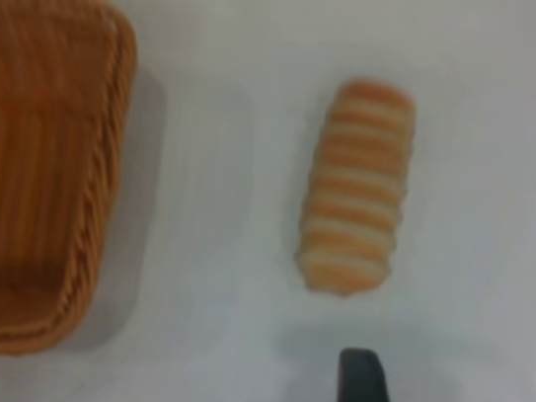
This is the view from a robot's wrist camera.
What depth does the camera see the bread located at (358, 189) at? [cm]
37.2 centimetres.
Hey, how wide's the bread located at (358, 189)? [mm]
63 millimetres.
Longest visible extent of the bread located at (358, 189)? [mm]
143 millimetres.
